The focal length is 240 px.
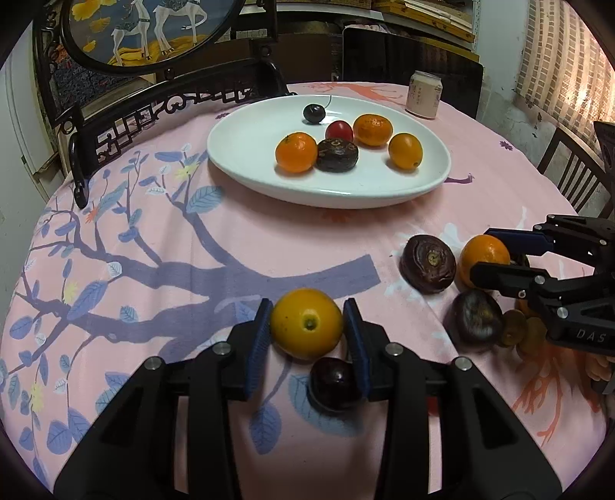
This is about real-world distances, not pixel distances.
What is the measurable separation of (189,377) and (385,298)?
0.115 meters

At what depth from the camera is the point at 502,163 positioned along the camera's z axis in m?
0.270

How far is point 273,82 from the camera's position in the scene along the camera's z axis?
0.347 metres

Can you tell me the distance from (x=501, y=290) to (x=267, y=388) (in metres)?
0.142

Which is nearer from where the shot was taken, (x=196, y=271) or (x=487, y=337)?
(x=487, y=337)

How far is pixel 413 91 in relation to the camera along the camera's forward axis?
1.120 ft

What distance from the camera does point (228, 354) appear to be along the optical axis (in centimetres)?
7.4

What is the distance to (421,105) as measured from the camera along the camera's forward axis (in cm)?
34.8

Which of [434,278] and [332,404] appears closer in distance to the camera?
[332,404]

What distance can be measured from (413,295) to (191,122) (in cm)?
40.3

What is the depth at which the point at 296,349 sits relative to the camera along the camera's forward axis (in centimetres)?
10.1

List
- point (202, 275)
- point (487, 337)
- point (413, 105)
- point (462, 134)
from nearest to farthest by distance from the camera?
point (487, 337) < point (202, 275) < point (462, 134) < point (413, 105)

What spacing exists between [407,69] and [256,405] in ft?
7.740

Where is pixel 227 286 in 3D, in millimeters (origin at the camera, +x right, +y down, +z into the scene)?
(-49, 26, 138)

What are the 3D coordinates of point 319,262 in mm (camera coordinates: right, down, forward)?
(8, 12, 154)

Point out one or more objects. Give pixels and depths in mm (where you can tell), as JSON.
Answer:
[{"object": "white plate", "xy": [246, 169]}, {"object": "carved dark wooden screen stand", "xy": [154, 104], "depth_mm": 260}, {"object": "pink printed tablecloth", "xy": [192, 250], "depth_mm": 153}, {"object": "dark cherry", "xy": [334, 383], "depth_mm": 87}, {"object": "yellow-orange fruit", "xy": [306, 323], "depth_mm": 100}, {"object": "orange", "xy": [484, 256], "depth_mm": 121}]

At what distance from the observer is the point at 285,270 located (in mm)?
149

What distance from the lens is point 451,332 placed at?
0.115 metres
